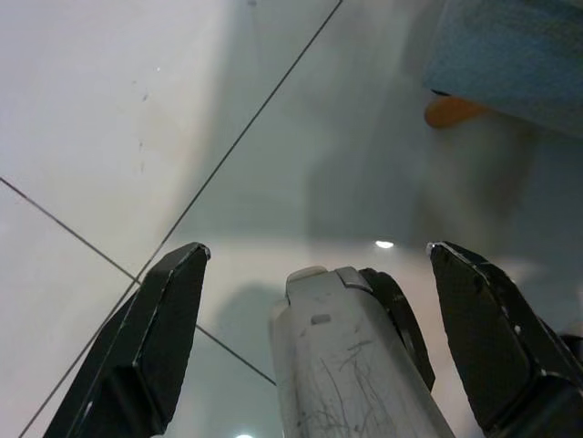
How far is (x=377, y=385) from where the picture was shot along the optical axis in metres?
0.14

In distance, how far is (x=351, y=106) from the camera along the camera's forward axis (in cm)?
58.9

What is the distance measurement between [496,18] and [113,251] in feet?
1.82

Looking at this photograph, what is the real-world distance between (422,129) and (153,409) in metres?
0.58

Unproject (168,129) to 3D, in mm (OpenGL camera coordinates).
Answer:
(-200, 141, -592)

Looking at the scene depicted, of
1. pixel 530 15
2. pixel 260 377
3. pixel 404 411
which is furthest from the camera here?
pixel 260 377

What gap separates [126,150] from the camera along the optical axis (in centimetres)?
58.9

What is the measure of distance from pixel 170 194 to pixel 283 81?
0.25m

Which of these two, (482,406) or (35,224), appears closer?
(482,406)

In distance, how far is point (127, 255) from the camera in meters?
0.56

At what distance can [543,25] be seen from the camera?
0.29 metres

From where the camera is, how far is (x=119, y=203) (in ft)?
1.88

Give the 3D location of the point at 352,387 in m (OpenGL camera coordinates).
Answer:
(0.022, -0.063, -0.139)

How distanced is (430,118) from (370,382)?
51.9cm

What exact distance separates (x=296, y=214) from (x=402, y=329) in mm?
375

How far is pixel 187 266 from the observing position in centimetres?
9.7

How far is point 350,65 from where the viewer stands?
1.962 ft

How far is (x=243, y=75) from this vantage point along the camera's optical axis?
1.982 ft

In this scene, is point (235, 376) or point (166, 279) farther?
point (235, 376)

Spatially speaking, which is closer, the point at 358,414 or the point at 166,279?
the point at 166,279

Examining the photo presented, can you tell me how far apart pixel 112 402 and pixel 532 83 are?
1.333ft

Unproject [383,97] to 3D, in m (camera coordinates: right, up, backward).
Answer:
(0.140, 0.190, -0.587)

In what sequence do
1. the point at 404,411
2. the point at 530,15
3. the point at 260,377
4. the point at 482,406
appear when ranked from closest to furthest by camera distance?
1. the point at 482,406
2. the point at 404,411
3. the point at 530,15
4. the point at 260,377
